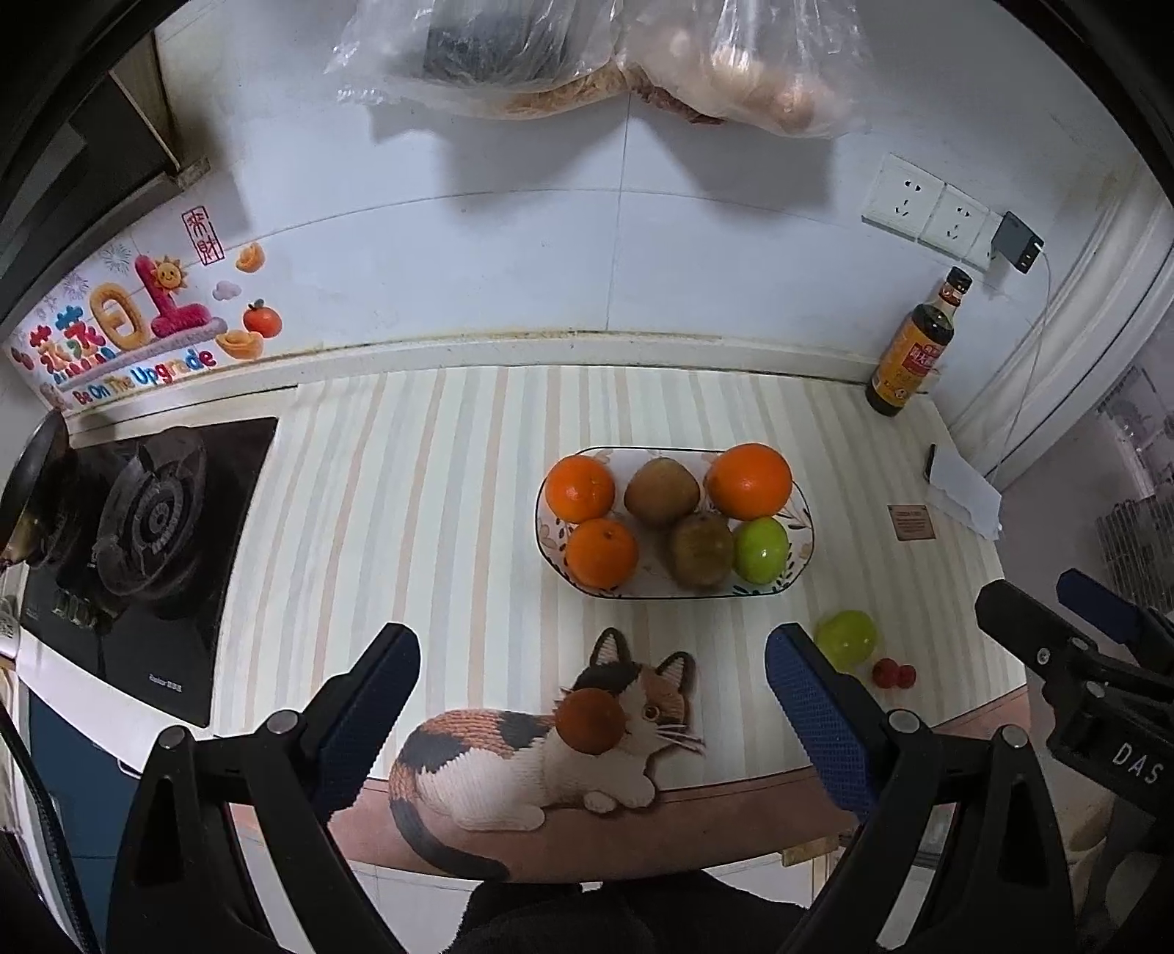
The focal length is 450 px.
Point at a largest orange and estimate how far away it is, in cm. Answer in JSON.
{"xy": [748, 481], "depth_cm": 38.5}
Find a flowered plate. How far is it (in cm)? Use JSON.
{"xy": [650, 581], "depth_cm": 39.9}
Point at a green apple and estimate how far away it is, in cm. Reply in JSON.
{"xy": [760, 541], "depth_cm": 37.2}
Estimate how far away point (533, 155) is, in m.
0.313
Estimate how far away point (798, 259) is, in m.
0.411
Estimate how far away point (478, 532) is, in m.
0.428
